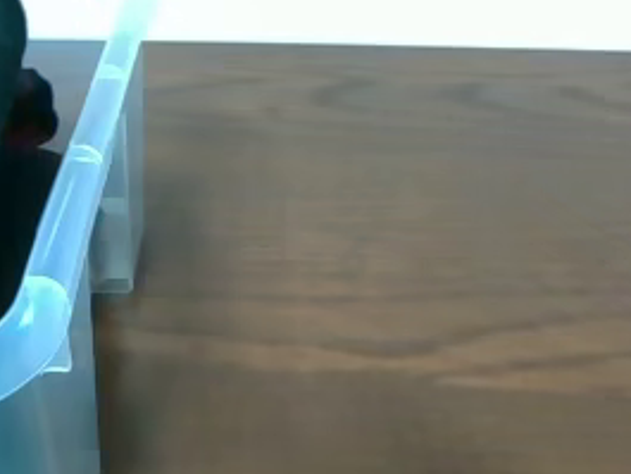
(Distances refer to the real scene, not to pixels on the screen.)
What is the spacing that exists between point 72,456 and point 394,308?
7.21 inches

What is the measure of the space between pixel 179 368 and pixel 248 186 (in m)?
0.147

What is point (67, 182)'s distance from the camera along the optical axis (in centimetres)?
19.0

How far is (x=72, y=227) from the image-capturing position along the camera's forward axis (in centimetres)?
17.6

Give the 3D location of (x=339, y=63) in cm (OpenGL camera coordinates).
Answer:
(1.5, 12.5, -58.2)

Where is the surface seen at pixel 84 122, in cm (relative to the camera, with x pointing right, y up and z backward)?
(-6.6, 3.3, -21.7)

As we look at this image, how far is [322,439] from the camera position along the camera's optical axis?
0.980 feet

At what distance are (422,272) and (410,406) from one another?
0.088 metres

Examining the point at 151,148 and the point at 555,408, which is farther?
the point at 151,148

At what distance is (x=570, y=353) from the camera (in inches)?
13.55

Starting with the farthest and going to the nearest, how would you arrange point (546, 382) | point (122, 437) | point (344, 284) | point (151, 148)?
point (151, 148)
point (344, 284)
point (546, 382)
point (122, 437)

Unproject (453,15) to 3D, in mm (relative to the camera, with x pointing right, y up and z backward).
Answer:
(98, 160, -596)

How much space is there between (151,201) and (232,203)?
0.046m

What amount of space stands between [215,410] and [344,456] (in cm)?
5.5

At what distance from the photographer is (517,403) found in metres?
0.319

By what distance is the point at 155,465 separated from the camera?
283mm

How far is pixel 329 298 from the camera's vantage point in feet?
1.203

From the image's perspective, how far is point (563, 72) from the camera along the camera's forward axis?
1.899ft

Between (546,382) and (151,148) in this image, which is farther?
(151,148)

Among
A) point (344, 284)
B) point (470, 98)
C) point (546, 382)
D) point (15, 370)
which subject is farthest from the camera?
point (470, 98)

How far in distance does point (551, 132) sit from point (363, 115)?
0.380ft

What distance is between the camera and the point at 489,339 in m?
0.350

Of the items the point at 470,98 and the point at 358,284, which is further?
the point at 470,98
